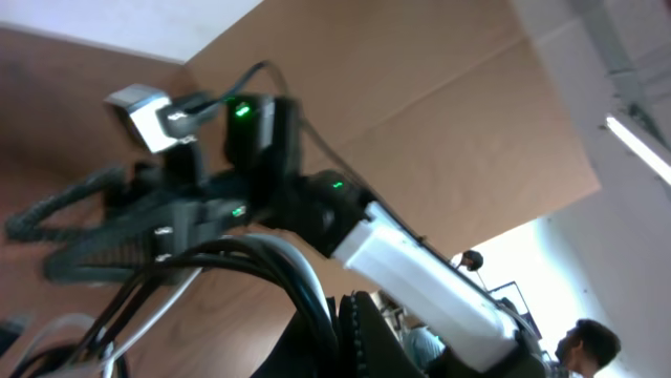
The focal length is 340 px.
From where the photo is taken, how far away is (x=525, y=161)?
835 mm

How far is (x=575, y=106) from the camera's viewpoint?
3.151 metres

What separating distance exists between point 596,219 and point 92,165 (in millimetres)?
4003

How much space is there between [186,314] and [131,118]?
44.8 centimetres

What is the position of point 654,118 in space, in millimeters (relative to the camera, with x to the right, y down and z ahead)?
(2648, -596, 2819)

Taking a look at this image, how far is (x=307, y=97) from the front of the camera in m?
0.883

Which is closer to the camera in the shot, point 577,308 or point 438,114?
point 438,114

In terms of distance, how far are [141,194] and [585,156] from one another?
93.2 cm

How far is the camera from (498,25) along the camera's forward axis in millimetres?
775

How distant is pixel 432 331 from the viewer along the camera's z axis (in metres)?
0.315

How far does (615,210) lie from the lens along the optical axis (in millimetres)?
3226

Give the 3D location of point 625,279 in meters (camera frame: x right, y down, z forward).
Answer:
(2.834, 0.890, 3.322)

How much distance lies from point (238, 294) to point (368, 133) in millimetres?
491

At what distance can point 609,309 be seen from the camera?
11.173 feet

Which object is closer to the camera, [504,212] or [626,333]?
[504,212]

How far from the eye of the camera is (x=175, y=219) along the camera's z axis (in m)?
0.230

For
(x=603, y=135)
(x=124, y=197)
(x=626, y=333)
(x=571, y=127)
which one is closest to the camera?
(x=124, y=197)

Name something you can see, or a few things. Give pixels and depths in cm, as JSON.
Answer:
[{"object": "cardboard wall", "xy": [440, 125], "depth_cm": 84.7}]
